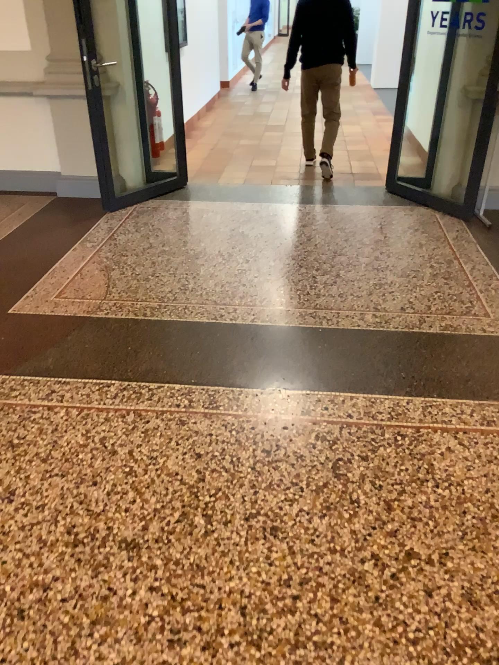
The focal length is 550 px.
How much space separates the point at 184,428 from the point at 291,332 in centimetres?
86

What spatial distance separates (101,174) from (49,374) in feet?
7.52

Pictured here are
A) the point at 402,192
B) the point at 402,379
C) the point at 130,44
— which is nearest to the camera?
the point at 402,379

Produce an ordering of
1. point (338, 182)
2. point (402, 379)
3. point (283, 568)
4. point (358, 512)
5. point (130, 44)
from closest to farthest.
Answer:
point (283, 568) < point (358, 512) < point (402, 379) < point (130, 44) < point (338, 182)

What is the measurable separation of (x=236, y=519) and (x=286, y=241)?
7.84 feet

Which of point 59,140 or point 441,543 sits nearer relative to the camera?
point 441,543

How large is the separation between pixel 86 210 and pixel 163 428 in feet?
9.21

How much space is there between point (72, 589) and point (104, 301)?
177 cm

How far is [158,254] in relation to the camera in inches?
143

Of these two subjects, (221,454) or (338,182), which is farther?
(338,182)

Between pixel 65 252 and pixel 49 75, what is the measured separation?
1695 millimetres

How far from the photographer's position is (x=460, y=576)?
62.5 inches

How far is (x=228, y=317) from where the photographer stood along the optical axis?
2.90m

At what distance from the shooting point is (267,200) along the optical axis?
4566mm

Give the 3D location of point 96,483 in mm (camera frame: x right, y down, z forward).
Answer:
(-525, 544, 1894)

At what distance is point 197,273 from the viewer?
3.38 m

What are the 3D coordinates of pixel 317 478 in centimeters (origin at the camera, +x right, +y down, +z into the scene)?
(24, 53, 191)

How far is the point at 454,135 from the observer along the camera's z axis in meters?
4.32

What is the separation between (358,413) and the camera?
2223 mm

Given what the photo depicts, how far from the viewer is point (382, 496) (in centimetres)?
184

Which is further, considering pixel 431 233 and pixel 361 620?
pixel 431 233

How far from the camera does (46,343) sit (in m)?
2.69

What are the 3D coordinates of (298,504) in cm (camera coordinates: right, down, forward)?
(17, 59, 181)
